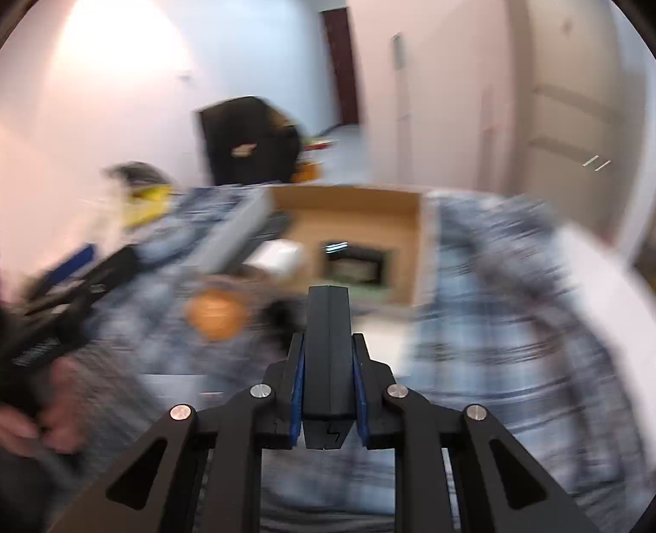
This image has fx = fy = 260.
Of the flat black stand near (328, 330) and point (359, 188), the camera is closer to the flat black stand near (328, 330).
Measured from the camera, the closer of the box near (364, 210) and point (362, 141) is the box near (364, 210).
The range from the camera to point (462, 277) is 0.25 m.
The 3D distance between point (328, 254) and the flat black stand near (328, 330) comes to 0.15 m.
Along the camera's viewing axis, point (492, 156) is 1.28 m out.
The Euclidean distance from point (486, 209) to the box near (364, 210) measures 0.18 m.
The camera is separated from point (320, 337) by 0.10 m.
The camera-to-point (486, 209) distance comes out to 0.33 m.
